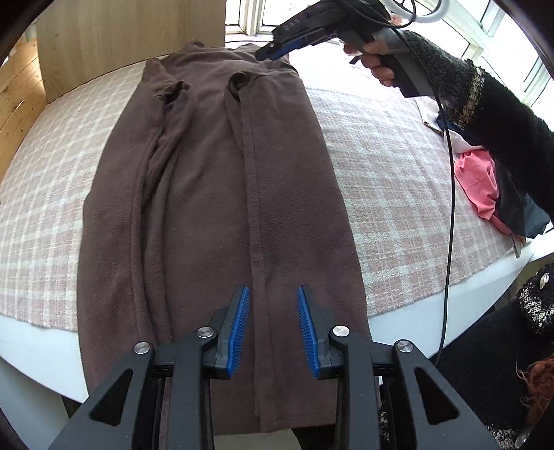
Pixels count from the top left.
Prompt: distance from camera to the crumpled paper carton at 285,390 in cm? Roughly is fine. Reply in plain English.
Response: No crumpled paper carton in view, so I can't say.

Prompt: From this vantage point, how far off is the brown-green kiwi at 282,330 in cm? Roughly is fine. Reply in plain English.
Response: I don't see the brown-green kiwi anywhere in the frame.

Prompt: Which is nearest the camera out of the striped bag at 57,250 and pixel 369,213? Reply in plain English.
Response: I can't see the striped bag here.

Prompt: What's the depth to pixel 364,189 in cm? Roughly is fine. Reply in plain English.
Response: Depth: 21 centimetres.

